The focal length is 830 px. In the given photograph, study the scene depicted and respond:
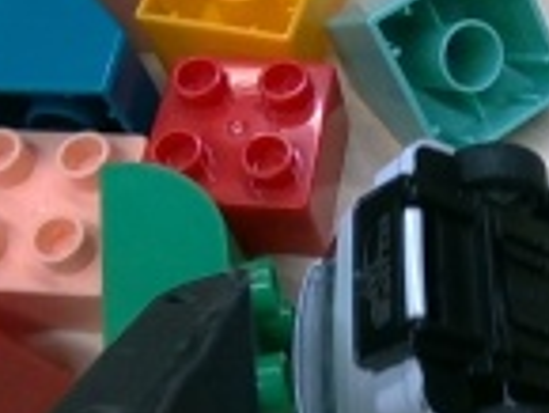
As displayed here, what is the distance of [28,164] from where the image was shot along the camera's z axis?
15.8 cm

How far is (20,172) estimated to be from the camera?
0.516 feet

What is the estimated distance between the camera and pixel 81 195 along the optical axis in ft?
0.505

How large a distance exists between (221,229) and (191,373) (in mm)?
55

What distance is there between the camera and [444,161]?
9.3 centimetres

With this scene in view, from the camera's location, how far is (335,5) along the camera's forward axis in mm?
175

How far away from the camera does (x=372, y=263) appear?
0.290 feet

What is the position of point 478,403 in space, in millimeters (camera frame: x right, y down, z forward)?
(25, 24, 96)

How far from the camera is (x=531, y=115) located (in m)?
0.165

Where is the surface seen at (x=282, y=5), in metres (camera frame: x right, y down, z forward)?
(0.002, -0.040, 0.171)

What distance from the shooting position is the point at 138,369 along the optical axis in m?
0.074

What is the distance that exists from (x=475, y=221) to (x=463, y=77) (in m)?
0.076

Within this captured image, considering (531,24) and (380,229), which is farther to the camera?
(531,24)

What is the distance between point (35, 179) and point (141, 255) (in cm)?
3.7

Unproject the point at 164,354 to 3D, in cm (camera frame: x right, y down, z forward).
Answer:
(-1.0, 1.3, 7.7)

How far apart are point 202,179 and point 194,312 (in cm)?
6.8

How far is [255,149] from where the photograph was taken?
0.148 meters

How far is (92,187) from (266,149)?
0.100 feet

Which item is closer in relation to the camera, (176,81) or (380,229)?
(380,229)
